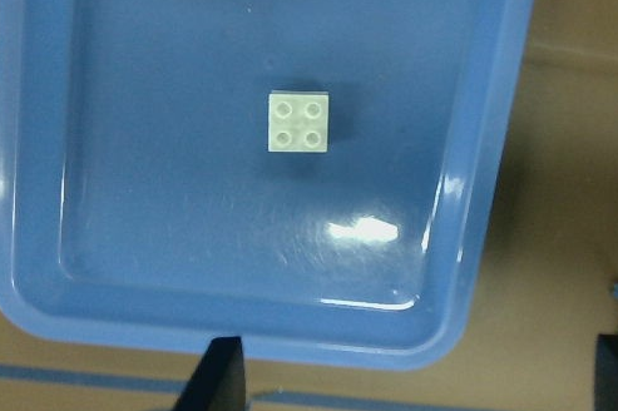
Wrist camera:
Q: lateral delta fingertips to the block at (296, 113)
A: left by 5.8 cm
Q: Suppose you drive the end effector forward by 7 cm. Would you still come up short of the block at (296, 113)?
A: yep
